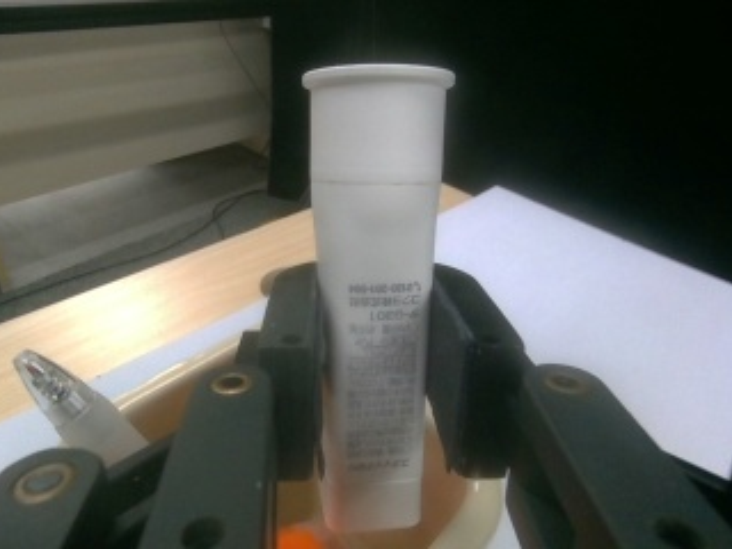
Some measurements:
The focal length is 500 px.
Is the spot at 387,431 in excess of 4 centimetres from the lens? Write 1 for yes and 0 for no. 1
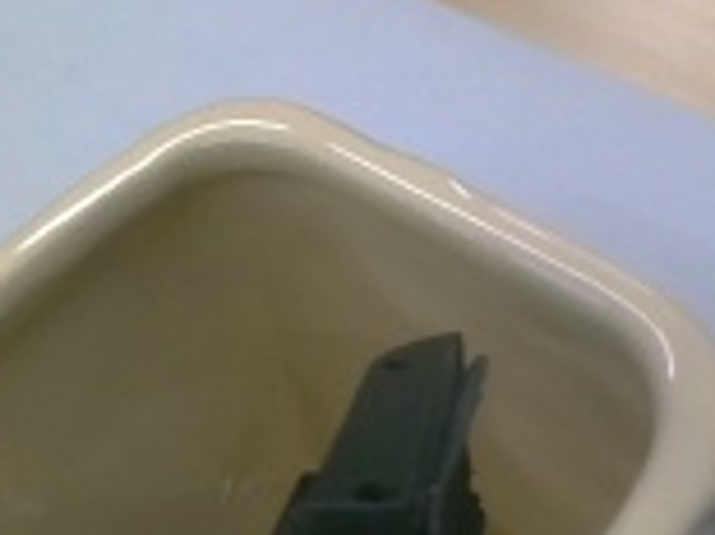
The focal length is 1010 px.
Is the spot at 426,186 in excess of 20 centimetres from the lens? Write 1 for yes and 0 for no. 0
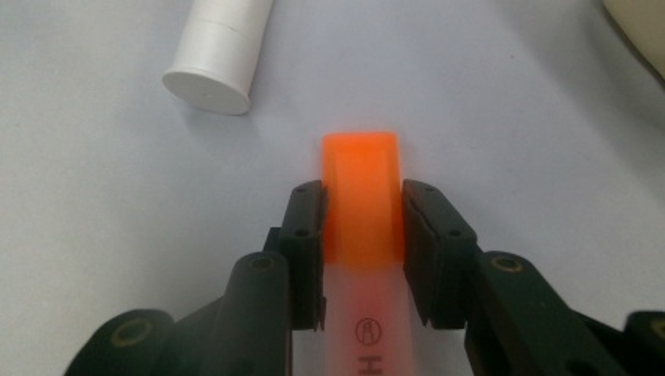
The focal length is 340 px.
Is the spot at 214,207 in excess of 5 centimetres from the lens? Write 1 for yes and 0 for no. 1
